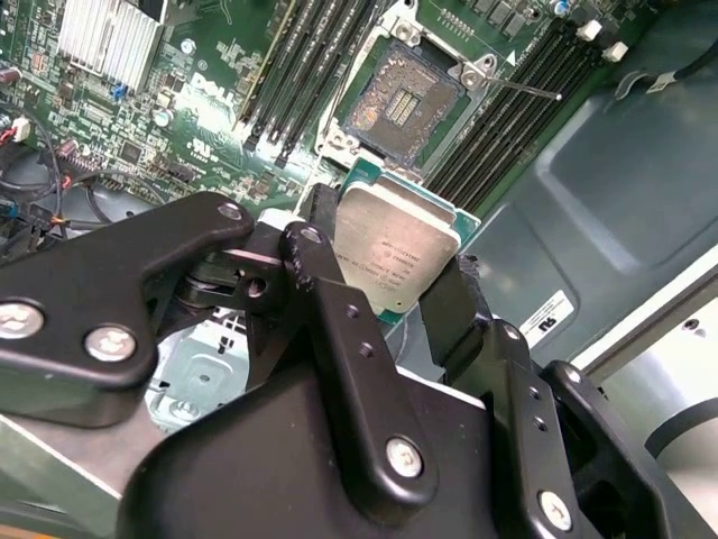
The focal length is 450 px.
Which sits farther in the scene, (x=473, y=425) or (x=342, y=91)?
(x=342, y=91)

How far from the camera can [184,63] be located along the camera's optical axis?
25.1 cm

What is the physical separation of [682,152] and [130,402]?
9.04 inches

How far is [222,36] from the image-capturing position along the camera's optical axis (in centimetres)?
24.4

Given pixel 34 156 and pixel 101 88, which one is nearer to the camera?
pixel 101 88

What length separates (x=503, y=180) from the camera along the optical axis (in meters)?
0.292

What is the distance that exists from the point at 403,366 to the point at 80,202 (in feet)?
0.815

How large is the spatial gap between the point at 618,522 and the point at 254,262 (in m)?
0.094

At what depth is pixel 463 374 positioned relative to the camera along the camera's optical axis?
11.9cm

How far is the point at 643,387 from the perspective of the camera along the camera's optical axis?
0.341m

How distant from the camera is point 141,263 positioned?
7.8 centimetres

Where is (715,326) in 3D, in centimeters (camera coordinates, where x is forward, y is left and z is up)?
(34.4, -28.1, -4.6)

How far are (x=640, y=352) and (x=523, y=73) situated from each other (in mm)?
166

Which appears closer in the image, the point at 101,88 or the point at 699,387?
the point at 101,88

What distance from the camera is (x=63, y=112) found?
266 millimetres

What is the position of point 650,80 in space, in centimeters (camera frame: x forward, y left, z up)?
(22.8, -15.2, 9.7)

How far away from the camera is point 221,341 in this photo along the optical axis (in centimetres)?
26.4

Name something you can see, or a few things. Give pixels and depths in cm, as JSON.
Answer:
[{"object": "thin metal lever", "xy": [522, 87], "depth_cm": 25.5}]
